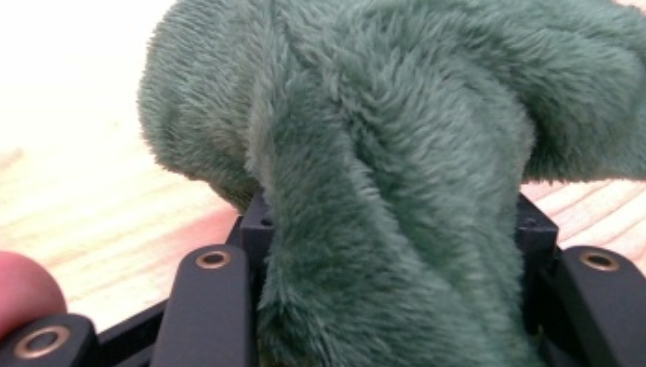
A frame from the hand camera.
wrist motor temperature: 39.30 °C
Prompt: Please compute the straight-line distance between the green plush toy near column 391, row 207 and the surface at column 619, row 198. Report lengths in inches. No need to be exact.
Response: 6 in.

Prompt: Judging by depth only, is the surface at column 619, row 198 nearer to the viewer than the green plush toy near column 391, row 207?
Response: No.

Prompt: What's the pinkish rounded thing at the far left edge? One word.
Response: Finger

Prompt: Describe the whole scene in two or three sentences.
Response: A soft, furry green item fills the middle of the view, between two black gripper jaws with brass-coloured rings at their joints. Behind it is a pale wood-grain surface, very bright toward the upper left. What looks like a fingertip pokes in at the left edge.

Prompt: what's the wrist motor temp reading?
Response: 39.30 °C

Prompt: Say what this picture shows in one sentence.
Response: A fuzzy dark green plush item is held between the black jaws of a gripper above a light wooden surface.

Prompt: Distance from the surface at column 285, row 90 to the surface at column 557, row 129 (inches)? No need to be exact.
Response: 2 in.

